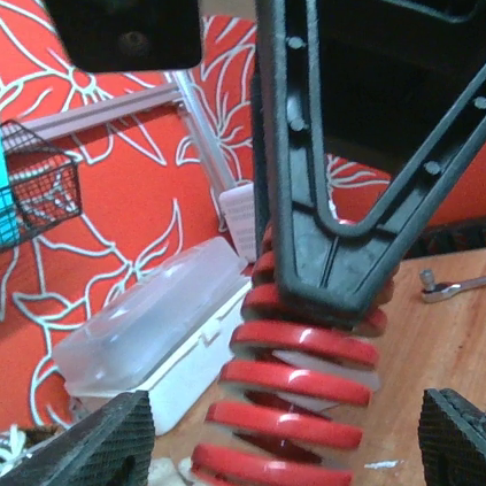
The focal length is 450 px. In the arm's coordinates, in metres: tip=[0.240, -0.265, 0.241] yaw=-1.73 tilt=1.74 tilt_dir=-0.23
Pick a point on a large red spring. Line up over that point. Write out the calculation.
Large red spring: pixel (285, 476)
Spot straight below the gripper: (284, 409)
Offset right in the picture ≈ 0.002 m
Offset up in the picture ≈ -0.027 m
Picture right, in the arm's axes = (cos(yaw), sin(yaw)) = (cos(-1.73), sin(-1.73)) = (-0.159, -0.987)
Picture up, in the arm's axes = (-sin(yaw), cos(yaw)) = (0.987, -0.159)
Move = offset right × picture right + offset up × picture up = 0.002 × (-0.159, -0.987) + (-0.027) × (0.987, -0.159) = (-0.027, 0.002) m
Target = tip + move = (0.240, -0.265) + (-0.027, 0.002) = (0.213, -0.263) m
Distance to move = √((-0.027)² + 0.002²) = 0.027 m
Lined up before moving (within 0.02 m)? 0.027 ≥ 0.02, so no
